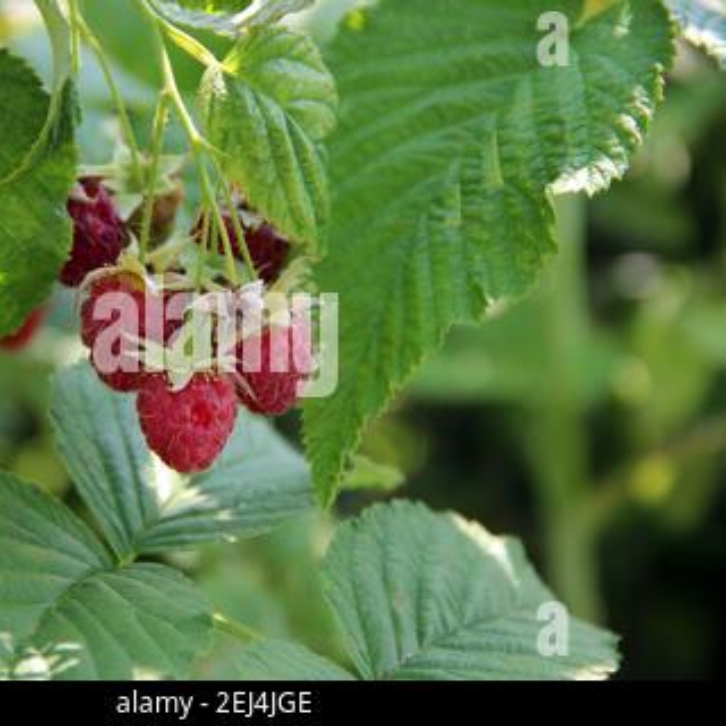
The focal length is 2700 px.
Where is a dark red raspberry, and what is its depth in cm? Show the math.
Pixel: (125, 327)
Edges: (107, 384), (141, 280)
Size in pixels = sqrt((141 - 107)**2 + (384 - 280)**2) = 109 px
Physical size ~ 2.0 cm
Distance from the camera = focal length * physical size / size in pixels = 2700 * 2.0 / 109 = 49.5 cm
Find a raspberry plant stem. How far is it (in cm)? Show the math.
Pixel: (114, 94)
Edges: (80, 17), (144, 175)
Size in pixels = sqrt((144 - 80)**2 + (175 - 17)**2) = 170 px
Physical size ~ 3.0 cm
Distance from the camera = focal length * physical size / size in pixels = 2700 * 3.0 / 170 = 47.6 cm
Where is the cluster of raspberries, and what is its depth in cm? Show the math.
Pixel: (162, 321)
Edges: (69, 200), (262, 414)
Size in pixels = sqrt((262 - 69)**2 + (414 - 200)**2) = 288 px
Physical size ~ 5.3 cm
Distance from the camera = focal length * physical size / size in pixels = 2700 * 5.3 / 288 = 49.7 cm
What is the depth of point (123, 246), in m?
0.51
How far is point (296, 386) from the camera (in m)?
0.50
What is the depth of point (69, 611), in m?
0.49
